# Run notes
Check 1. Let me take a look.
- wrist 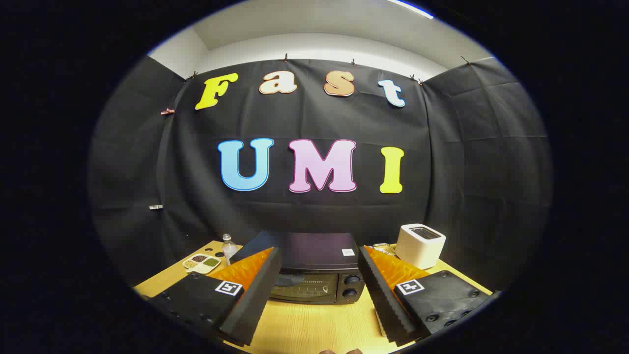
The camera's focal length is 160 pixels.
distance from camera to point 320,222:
0.831 meters
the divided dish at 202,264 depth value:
0.432 meters
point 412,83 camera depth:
0.913 meters
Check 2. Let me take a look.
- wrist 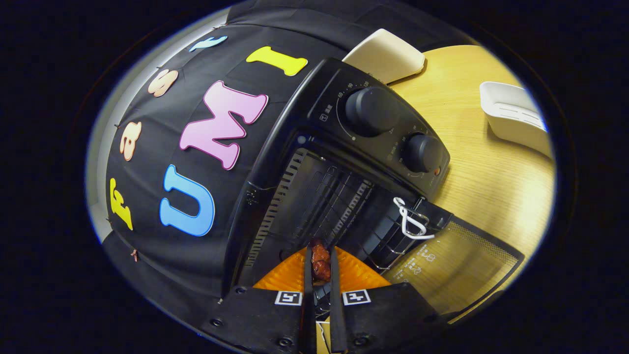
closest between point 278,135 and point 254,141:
point 278,135
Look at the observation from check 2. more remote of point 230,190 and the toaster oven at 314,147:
point 230,190
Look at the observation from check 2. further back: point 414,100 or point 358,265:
point 414,100
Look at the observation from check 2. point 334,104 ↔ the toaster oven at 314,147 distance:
0.034 meters
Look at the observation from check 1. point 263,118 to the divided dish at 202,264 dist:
0.882 meters
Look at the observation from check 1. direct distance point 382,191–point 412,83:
1.086 meters
